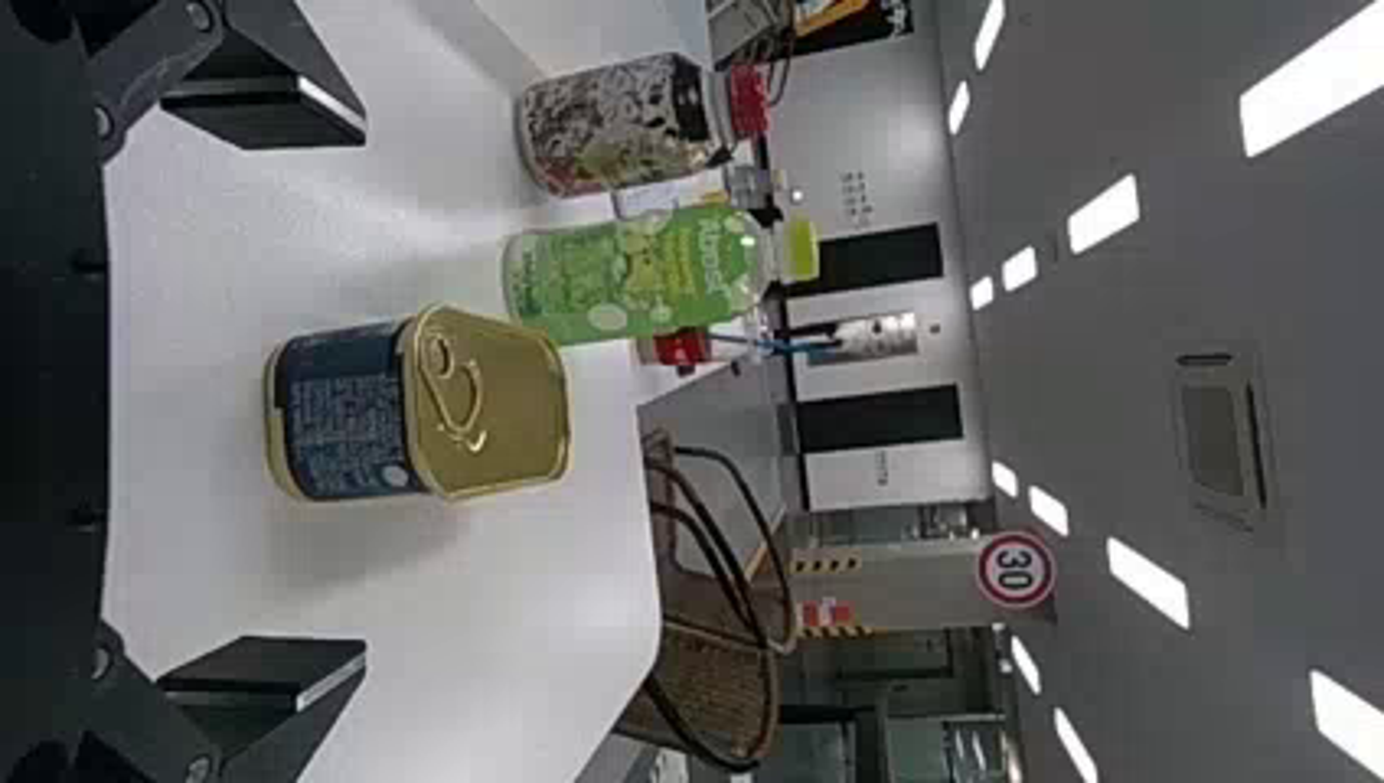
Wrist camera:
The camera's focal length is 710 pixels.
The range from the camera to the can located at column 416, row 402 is 188 millimetres.
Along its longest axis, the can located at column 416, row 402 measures 104 millimetres.
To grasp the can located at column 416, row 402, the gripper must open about 47 millimetres.
